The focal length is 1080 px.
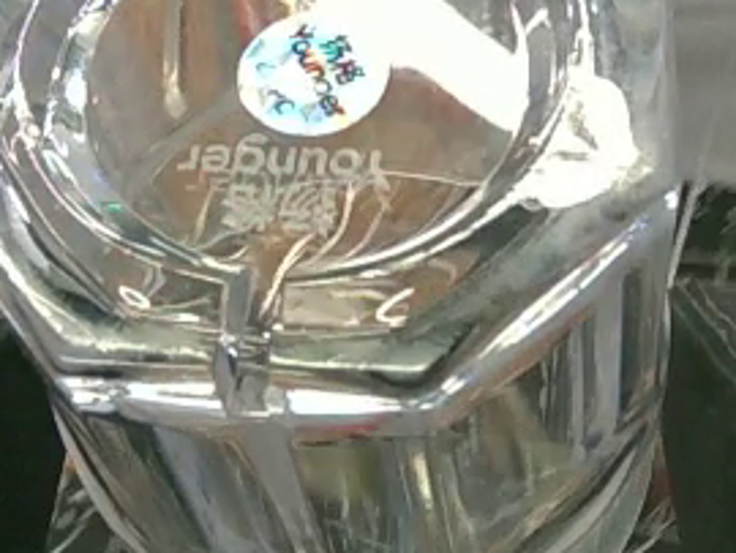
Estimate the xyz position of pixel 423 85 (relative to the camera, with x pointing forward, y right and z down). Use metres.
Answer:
(0.113, 0.006, -0.020)

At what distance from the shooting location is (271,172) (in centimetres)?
11.1

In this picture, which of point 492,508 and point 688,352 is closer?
point 492,508

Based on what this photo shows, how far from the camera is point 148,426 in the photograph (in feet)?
0.342

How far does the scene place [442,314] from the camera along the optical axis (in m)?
0.101

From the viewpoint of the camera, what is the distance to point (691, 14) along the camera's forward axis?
66.5 centimetres

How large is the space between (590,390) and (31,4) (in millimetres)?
73

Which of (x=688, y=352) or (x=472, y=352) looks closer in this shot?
(x=472, y=352)

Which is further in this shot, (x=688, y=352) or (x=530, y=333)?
(x=688, y=352)

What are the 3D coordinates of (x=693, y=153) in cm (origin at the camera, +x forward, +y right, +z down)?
(76.6, 23.8, -9.0)

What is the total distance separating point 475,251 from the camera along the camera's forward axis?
103 mm

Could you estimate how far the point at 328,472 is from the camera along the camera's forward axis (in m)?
0.106

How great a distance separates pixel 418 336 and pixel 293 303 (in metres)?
0.013

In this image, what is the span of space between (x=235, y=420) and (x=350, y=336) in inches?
0.51

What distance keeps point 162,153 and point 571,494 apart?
0.192ft

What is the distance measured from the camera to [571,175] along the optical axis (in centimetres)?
10.5

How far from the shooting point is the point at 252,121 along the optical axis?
4.49 inches
